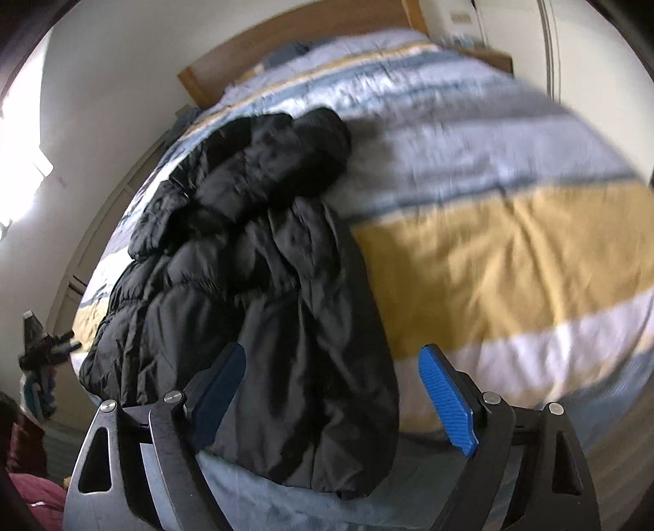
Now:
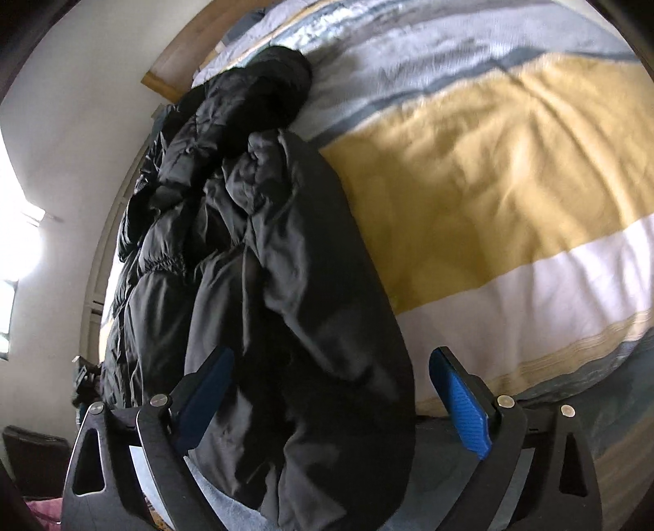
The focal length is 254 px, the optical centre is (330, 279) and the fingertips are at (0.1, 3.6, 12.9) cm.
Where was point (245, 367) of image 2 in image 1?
[300, 382]
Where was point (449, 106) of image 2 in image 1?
[452, 221]
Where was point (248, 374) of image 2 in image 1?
[303, 386]
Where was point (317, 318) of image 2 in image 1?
[353, 357]
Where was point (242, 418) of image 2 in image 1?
[295, 412]
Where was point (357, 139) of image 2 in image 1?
[382, 232]
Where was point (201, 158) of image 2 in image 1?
[250, 202]
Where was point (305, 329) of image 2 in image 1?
[345, 363]
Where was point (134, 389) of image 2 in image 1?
[146, 383]
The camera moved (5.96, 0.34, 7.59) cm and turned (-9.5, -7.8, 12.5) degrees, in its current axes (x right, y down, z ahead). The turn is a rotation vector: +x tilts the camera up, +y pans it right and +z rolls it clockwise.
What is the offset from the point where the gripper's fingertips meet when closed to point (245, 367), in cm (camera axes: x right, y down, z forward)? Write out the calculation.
In image 1: (300, 382)
Lens distortion: small
Without the rotation = (300, 382) rotated by (9.5, 7.8, -12.5) degrees = (352, 336)
Shift in x = 352 - 245 = 107 px
Pixels from centre = 352 - 330 = 22 px
Depth = (focal length * move right - pixels from centre * move ahead) / shift = (254 * 5.96 - 22 * 7.59) / 107 = (1513.84 - 166.98) / 107 = 1346.86 / 107 = 12.6 cm
Right of the camera ≈ -4.6 cm
Down from the camera ≈ 4.7 cm
From the fingertips = (right, down, depth) - fingertips = (-4.6, 4.7, 12.6) - (0.1, 3.6, 12.9) = (-4.7, 1.1, -0.3) cm
Would closing now pinch that exact spot? maybe
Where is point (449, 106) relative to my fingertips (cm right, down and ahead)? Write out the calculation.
In image 1: (452, 221)
Lens distortion: too large to triangulate
Depth by eye ≈ 17.4 cm
Right of the camera ≈ 10.9 cm
Down from the camera ≈ -16.1 cm
From the fingertips = (right, down, depth) - fingertips = (10.9, -16.1, 17.4) - (0.1, 3.6, 12.9) = (10.8, -19.7, 4.5) cm
Would closing now pinch that exact spot? no
